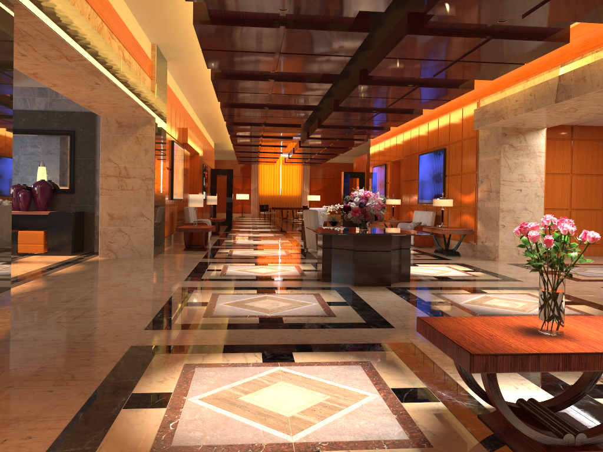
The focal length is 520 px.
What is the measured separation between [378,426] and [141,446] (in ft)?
3.91

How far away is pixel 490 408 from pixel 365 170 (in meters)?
23.1

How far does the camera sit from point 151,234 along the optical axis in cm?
1020

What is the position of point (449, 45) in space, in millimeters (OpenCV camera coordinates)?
(1963, -2132, 6943)

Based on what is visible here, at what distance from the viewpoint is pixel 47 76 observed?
6.77m

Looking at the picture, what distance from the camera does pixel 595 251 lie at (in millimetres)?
12011

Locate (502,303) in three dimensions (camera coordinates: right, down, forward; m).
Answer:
(2.38, 1.16, 6.17)

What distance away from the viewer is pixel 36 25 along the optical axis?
4764mm

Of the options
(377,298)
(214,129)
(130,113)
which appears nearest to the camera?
(377,298)

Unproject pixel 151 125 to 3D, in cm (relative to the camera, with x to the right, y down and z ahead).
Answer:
(-293, -155, 1019)

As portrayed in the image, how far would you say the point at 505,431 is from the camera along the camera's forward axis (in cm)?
268

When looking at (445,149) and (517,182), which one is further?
(445,149)

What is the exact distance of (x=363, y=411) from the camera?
9.63 feet

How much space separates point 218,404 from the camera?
2.99 metres

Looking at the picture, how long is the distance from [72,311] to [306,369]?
9.71 ft

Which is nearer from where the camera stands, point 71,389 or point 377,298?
point 71,389

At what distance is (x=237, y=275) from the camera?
8.11m

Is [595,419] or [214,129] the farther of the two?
[214,129]

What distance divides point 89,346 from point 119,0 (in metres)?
5.59

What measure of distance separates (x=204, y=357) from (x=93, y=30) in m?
4.25

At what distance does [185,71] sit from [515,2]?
28.1ft

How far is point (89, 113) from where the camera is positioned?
1107 cm

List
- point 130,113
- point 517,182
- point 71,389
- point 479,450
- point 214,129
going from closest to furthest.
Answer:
point 479,450 < point 71,389 < point 130,113 < point 517,182 < point 214,129
